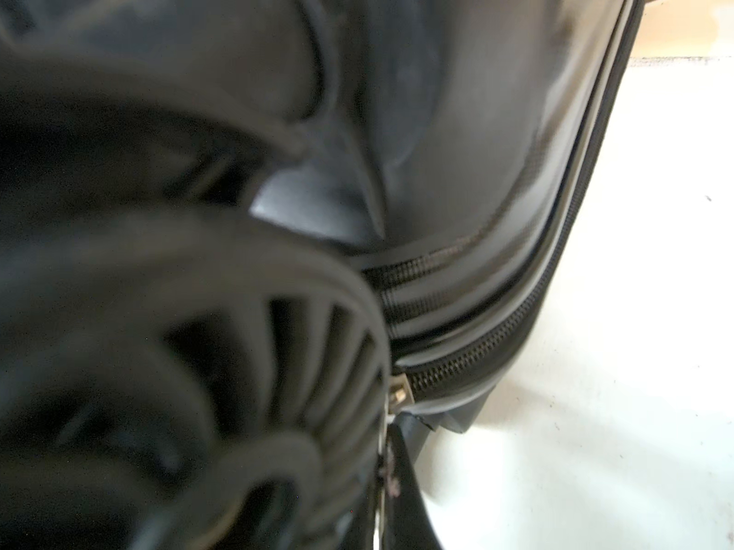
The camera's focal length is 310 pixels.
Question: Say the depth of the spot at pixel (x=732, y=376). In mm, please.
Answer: Around 162 mm.

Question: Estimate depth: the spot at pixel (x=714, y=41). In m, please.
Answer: Around 0.339 m.

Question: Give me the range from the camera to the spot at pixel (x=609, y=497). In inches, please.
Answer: Around 5.8 in.

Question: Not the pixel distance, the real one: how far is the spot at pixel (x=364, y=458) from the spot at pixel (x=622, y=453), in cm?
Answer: Around 15.7 cm.

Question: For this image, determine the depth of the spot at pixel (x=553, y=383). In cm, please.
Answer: Around 18.0 cm.

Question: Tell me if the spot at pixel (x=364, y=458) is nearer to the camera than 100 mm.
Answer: Yes.

